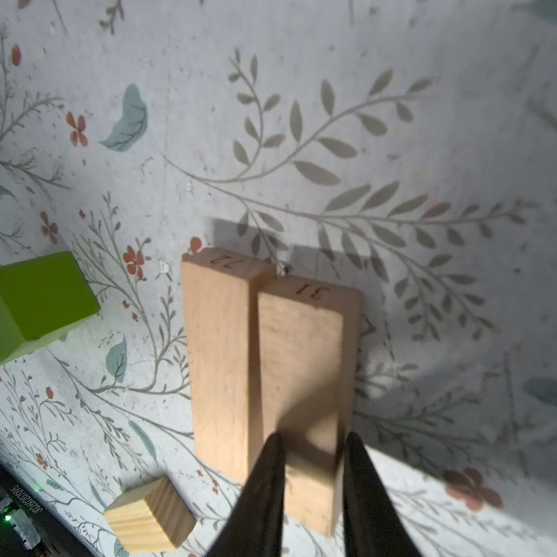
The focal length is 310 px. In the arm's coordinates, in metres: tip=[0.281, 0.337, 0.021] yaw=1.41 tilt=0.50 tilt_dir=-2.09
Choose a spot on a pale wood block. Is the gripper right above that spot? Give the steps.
Pale wood block: pixel (310, 312)
Where the gripper would land: (311, 450)
Offset right in the picture ≈ 0.002 m
Offset up in the picture ≈ 0.045 m
Picture right, in the arm's axes = (cos(yaw), sin(yaw)) = (cos(1.41), sin(1.41)) = (0.160, 0.987)
Picture up, in the arm's axes = (-sin(yaw), cos(yaw)) = (-0.987, 0.160)
Move = offset right × picture right + offset up × picture up = 0.002 × (0.160, 0.987) + 0.045 × (-0.987, 0.160) = (-0.044, 0.009) m
New position = tip + move = (0.281, 0.337) + (-0.044, 0.009) = (0.237, 0.346) m
Length of the move = √((-0.044)² + 0.009²) = 0.045 m
Lined up (within 0.02 m)? 0.045 ≥ 0.02, so no
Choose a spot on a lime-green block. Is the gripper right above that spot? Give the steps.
Lime-green block: pixel (32, 298)
Where the gripper would land: (311, 450)
Offset right in the picture ≈ -0.121 m
Offset up in the picture ≈ 0.029 m
Picture right, in the arm's axes = (cos(yaw), sin(yaw)) = (cos(1.41), sin(1.41)) = (0.160, 0.987)
Picture up, in the arm's axes = (-sin(yaw), cos(yaw)) = (-0.987, 0.160)
Move = offset right × picture right + offset up × picture up = -0.121 × (0.160, 0.987) + 0.029 × (-0.987, 0.160) = (-0.048, -0.115) m
New position = tip + move = (0.281, 0.337) + (-0.048, -0.115) = (0.233, 0.222) m
Length of the move = √((-0.048)² + (-0.115)²) = 0.125 m
Lined up (within 0.02 m)? 0.125 ≥ 0.02, so no
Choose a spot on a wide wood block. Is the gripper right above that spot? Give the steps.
Wide wood block: pixel (150, 519)
Where the gripper would land: (311, 450)
Offset right in the picture ≈ -0.090 m
Offset up in the picture ≈ -0.080 m
Picture right, in the arm's axes = (cos(yaw), sin(yaw)) = (cos(1.41), sin(1.41)) = (0.160, 0.987)
Picture up, in the arm's axes = (-sin(yaw), cos(yaw)) = (-0.987, 0.160)
Move = offset right × picture right + offset up × picture up = -0.090 × (0.160, 0.987) + (-0.080) × (-0.987, 0.160) = (0.065, -0.102) m
New position = tip + move = (0.281, 0.337) + (0.065, -0.102) = (0.346, 0.235) m
Length of the move = √(0.065² + (-0.102)²) = 0.121 m
Lined up (within 0.02 m)? 0.121 ≥ 0.02, so no
